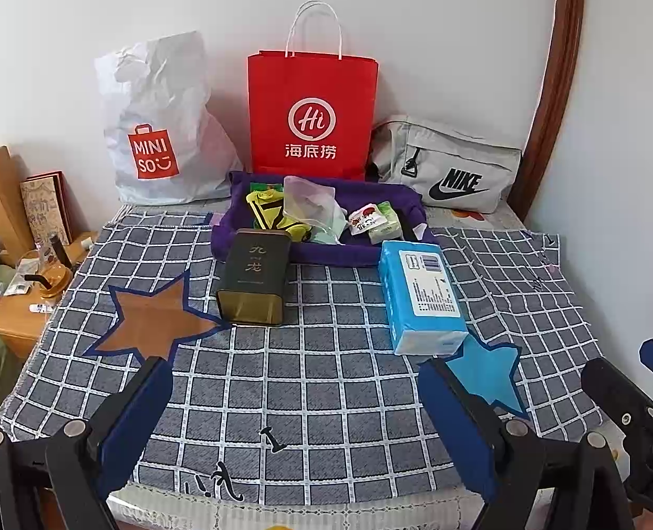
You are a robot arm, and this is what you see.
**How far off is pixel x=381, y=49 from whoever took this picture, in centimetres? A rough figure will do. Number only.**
56

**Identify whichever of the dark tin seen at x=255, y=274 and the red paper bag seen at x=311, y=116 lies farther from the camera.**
red paper bag

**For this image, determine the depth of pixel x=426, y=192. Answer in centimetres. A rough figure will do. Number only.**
64

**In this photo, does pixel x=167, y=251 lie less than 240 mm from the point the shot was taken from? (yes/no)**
No

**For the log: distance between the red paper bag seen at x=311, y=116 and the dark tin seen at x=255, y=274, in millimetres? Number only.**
331

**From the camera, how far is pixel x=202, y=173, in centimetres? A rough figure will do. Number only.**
53

